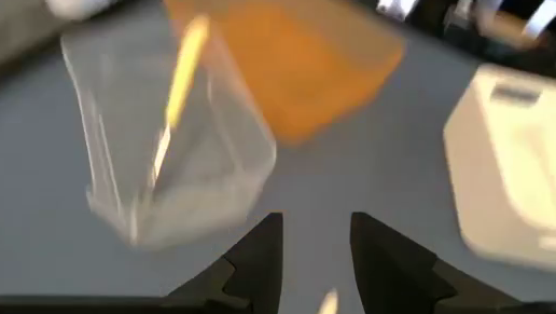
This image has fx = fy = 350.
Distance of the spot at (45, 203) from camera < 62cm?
Yes.
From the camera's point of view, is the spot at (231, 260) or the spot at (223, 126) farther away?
The spot at (223, 126).
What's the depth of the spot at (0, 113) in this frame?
35.2cm.
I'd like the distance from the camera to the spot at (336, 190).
36.3cm.
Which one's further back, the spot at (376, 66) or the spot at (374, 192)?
The spot at (376, 66).
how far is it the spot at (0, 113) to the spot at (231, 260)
39.3cm.
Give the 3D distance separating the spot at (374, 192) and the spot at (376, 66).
17.5cm.
